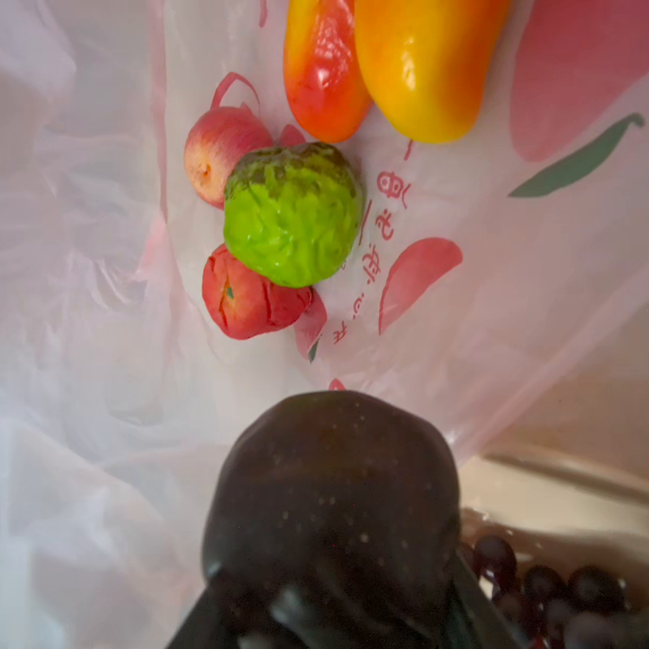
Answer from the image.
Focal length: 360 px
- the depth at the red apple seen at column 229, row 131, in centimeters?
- Roughly 23.3 cm.
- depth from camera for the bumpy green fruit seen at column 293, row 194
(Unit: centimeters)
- Roughly 18.0 cm.
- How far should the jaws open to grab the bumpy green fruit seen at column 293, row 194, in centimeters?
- Roughly 7.2 cm.
